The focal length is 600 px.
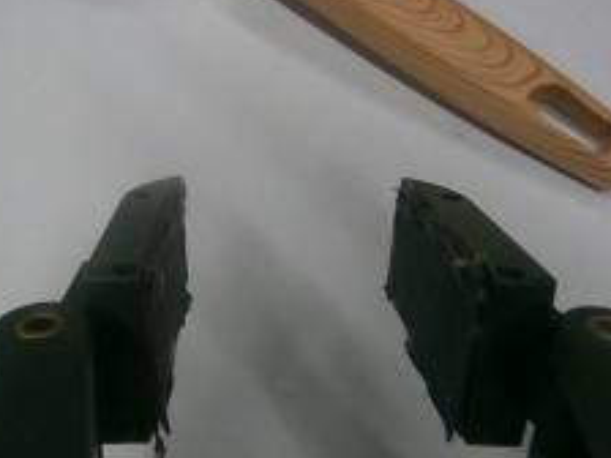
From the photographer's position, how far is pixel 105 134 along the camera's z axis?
0.523 feet

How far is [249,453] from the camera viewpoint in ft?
0.427

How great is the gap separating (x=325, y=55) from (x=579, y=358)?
0.125 metres

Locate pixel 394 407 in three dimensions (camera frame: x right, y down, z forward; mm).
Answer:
(19, 39, 136)

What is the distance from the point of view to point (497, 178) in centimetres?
16.1

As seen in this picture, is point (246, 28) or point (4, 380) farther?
point (246, 28)

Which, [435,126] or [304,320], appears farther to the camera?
[435,126]

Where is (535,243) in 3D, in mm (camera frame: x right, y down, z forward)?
(56, 3, 154)

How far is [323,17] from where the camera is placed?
180 mm

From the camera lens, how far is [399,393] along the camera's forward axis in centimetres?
13.7

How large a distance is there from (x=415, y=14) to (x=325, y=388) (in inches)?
3.75

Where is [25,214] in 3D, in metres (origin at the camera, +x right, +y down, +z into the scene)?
(-0.074, -0.004, 0.148)

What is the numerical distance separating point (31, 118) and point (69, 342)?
4.60 inches

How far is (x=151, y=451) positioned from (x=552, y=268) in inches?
4.06

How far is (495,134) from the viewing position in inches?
6.53

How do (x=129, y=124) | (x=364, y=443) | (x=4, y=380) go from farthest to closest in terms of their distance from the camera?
1. (x=129, y=124)
2. (x=364, y=443)
3. (x=4, y=380)

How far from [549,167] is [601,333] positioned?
0.323 feet

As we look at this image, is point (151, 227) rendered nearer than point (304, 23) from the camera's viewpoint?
Yes

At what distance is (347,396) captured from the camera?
136mm

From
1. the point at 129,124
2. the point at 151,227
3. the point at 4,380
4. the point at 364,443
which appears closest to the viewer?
the point at 4,380

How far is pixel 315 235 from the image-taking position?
0.151 metres

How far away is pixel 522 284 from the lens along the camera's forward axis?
75mm
